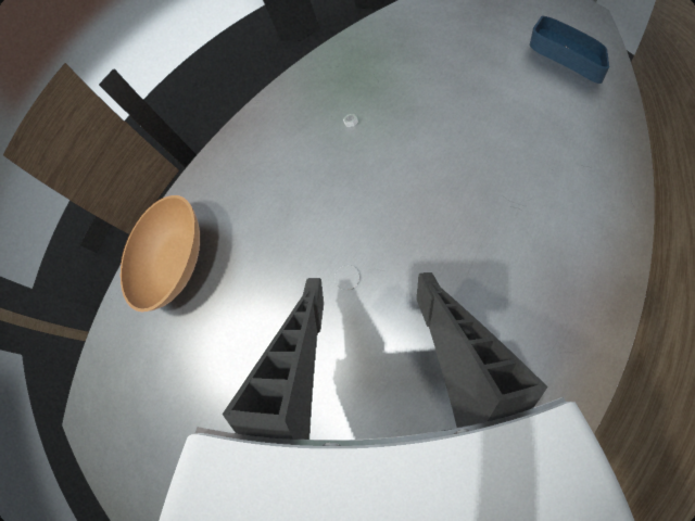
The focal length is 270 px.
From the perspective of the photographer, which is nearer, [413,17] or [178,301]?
[178,301]

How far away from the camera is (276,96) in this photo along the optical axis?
0.982ft

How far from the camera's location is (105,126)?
3.343 feet

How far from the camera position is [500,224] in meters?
0.185

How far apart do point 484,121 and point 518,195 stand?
0.301 ft

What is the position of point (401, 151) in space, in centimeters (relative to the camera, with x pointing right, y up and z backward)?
(4.9, 9.9, -22.6)

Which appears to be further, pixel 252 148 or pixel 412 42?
pixel 412 42

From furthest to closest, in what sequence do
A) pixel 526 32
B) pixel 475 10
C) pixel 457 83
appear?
1. pixel 475 10
2. pixel 526 32
3. pixel 457 83

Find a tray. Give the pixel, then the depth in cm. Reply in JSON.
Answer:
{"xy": [565, 54], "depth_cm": 21.4}

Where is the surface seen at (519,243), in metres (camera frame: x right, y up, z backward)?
(0.132, 0.013, -0.177)

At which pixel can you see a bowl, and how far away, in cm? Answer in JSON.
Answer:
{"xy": [160, 254], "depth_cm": 24.8}

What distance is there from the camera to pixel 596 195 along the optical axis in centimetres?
17.1

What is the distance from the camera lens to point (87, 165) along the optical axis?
103.5cm

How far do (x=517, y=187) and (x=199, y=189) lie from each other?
32.6 centimetres

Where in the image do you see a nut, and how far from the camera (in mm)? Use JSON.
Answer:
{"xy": [350, 121], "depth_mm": 243}

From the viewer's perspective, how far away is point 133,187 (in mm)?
1413

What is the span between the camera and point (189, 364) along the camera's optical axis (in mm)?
202

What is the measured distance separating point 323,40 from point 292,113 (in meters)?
2.524

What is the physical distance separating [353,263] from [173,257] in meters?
0.191

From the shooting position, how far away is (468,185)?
0.202 m
